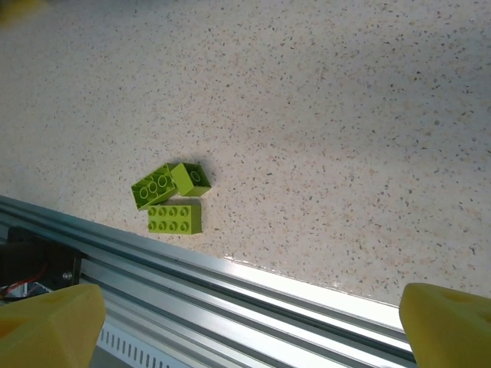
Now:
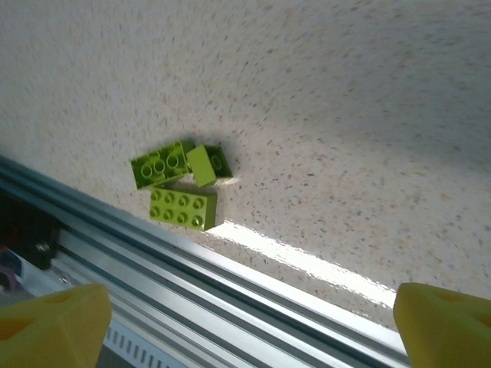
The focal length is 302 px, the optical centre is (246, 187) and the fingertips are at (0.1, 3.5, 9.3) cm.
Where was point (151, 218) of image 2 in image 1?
[150, 231]
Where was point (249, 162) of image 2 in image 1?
[222, 173]
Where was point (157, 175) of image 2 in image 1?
[152, 194]
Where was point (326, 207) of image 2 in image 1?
[285, 198]
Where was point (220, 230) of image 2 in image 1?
[206, 233]
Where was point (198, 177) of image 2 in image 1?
[180, 188]
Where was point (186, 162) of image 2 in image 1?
[172, 179]
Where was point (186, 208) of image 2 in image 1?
[175, 218]
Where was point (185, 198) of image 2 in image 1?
[174, 209]
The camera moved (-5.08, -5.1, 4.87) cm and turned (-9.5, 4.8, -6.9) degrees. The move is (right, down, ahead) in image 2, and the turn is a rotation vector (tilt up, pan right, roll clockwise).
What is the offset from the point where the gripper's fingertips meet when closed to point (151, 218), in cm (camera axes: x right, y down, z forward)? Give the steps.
Same point in image 1: (150, 231)
Lens distortion: small
With the camera's turn undone = (150, 231) rotated by (9.5, -4.8, 6.9) degrees = (120, 168)
Parallax in y = 168 - 218 = -50 px
Pixels from centre = 168 - 187 = -19 px
Depth = (focal length · move down - pixels from centre · move ahead) / parallax = (302 · (-5.1) - (-19) · 4.87) / (-50) = (-1540.2 - (-92.53)) / (-50) = -1447.67 / (-50) = 29.0 cm
Right of the camera = (x - centre x) · depth / focal length = (151 - 246) · 29.0 / 302 = -9.1 cm
Down from the camera = (y - centre y) · depth / focal length = (218 - 187) · 29.0 / 302 = 3.0 cm
Offset = (right, down, depth) - fingertips = (-9.1, 3.0, 29.0) - (0.1, 3.5, 9.3) = (-9.2, -0.5, 19.7) cm
Between the fingers? no
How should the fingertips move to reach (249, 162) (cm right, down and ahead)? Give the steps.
Same point in image 1: (222, 173)
Lens distortion: small
With the camera's turn undone = (222, 173) rotated by (9.5, -4.8, 6.9) degrees = (200, 117)
Parallax in x = 200 - 249 = -49 px
Pixels from centre = 200 - 246 = -46 px
Depth = (focal length · move right - pixels from centre · move ahead) / parallax = (302 · (-5.08) - (-46) · 4.87) / (-49) = (-1534.16 - (-224.02)) / (-49) = -1310.14 / (-49) = 26.7 cm
Right of the camera = (x - centre x) · depth / focal length = (249 - 246) · 26.7 / 302 = 0.3 cm
Down from the camera = (y - centre y) · depth / focal length = (162 - 187) · 26.7 / 302 = -2.2 cm
Offset = (right, down, depth) - fingertips = (0.3, -2.2, 26.7) - (0.1, 3.5, 9.3) = (0.2, -5.7, 17.4) cm
Between the fingers? no
